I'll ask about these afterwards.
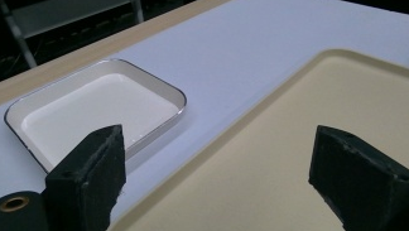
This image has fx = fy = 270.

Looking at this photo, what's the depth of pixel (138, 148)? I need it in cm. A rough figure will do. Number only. 26
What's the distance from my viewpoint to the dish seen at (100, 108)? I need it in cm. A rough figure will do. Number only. 31
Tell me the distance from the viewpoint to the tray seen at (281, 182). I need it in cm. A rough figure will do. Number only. 23
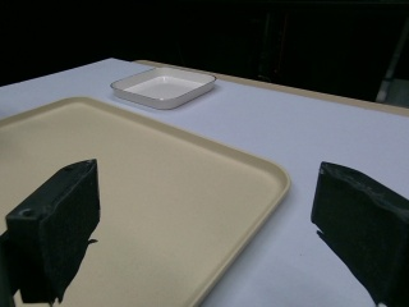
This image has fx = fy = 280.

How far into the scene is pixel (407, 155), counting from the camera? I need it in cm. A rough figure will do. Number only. 32
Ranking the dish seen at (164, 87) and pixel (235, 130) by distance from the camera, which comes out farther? dish seen at (164, 87)
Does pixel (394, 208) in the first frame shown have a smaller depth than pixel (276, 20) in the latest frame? yep
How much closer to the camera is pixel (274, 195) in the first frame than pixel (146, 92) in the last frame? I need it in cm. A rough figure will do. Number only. 27
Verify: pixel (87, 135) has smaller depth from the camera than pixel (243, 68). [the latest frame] yep
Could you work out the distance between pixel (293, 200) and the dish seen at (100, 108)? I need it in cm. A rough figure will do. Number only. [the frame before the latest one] 22
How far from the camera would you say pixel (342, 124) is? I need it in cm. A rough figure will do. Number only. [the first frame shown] 28
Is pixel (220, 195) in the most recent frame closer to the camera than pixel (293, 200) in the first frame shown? nope
